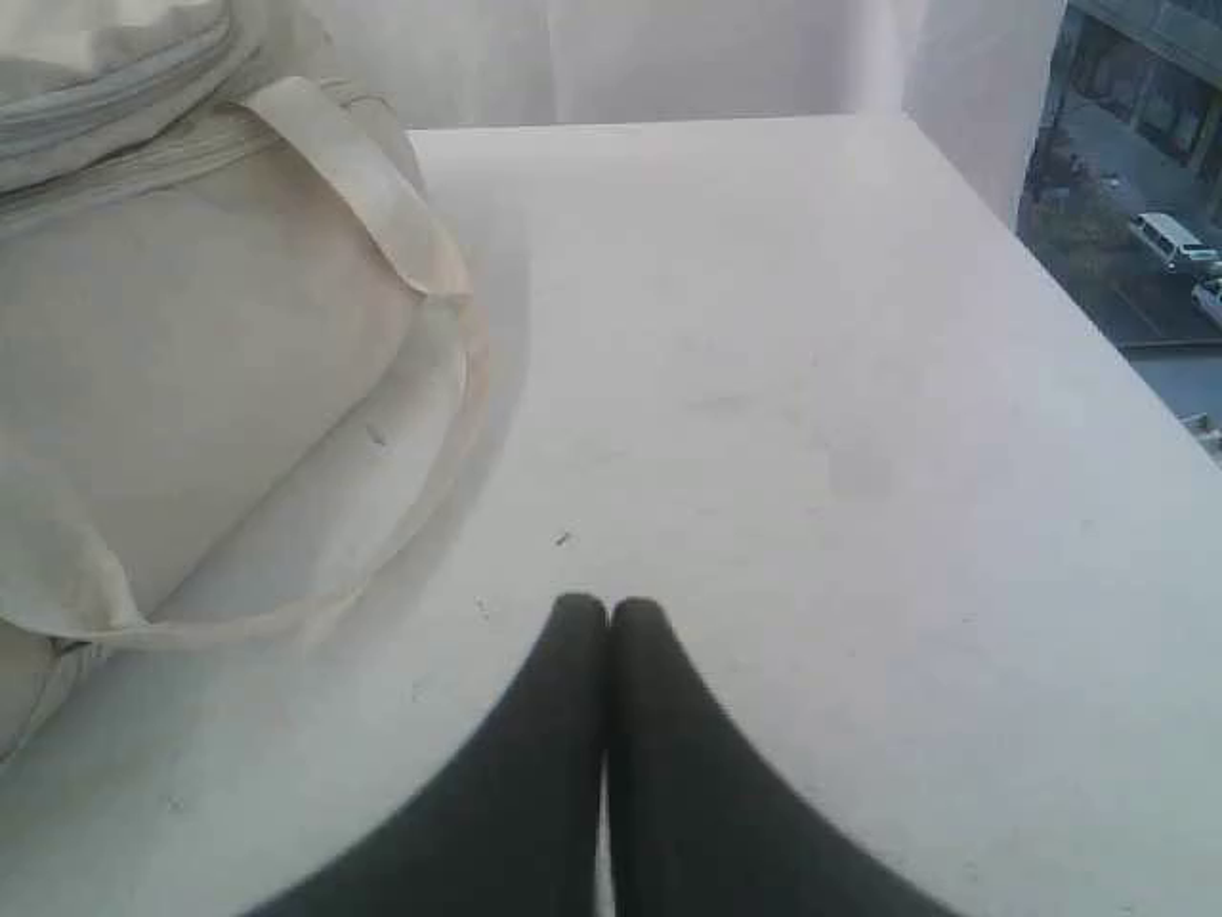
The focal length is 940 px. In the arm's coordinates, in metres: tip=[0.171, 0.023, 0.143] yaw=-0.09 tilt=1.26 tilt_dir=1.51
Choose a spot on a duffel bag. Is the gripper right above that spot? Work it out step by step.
Duffel bag: pixel (193, 344)
Going straight down, the gripper lands: below the picture
Error right in the picture ≈ -0.152 m
Error up in the picture ≈ 0.206 m
Picture right, in the arm's axes = (cos(yaw), sin(yaw)) = (cos(-0.09), sin(-0.09)) = (0.996, -0.090)
Picture up, in the arm's axes = (-sin(yaw), cos(yaw)) = (0.090, 0.996)
Move = error right * picture right + error up * picture up = -0.152 * (0.996, -0.090) + 0.206 * (0.090, 0.996) = (-0.133, 0.219) m
Target = tip + move = (0.171, 0.023) + (-0.133, 0.219) = (0.038, 0.242) m
Length of the move = sqrt((-0.133)^2 + 0.219^2) = 0.256 m
Lined up (within 0.02 m)? 0.256 >= 0.02, so no
